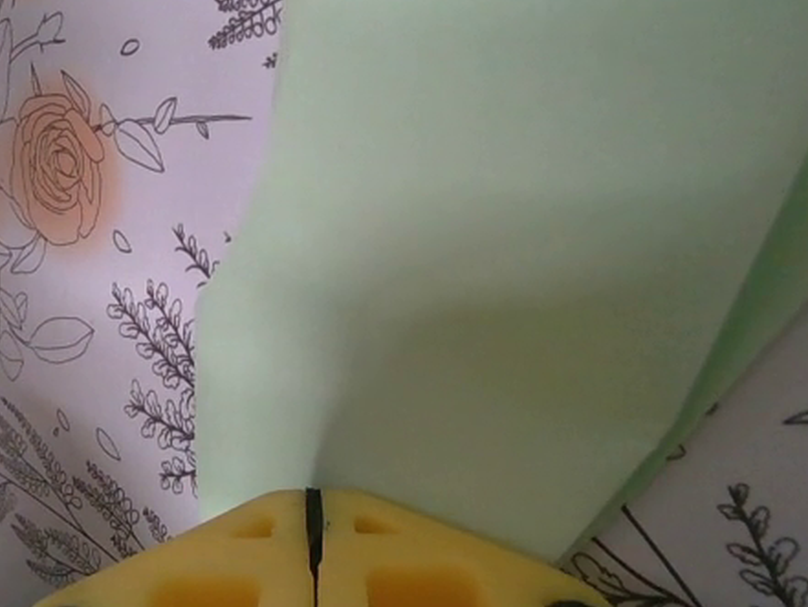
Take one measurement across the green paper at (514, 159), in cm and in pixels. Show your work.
Actual size ~ 5.5 cm
Edges: (276, 107), (774, 216)
Apparent size = sqrt((774 - 276)**2 + (216 - 107)**2) = 510 px
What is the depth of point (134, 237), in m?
0.11
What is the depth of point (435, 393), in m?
0.09
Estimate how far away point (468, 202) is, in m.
0.08
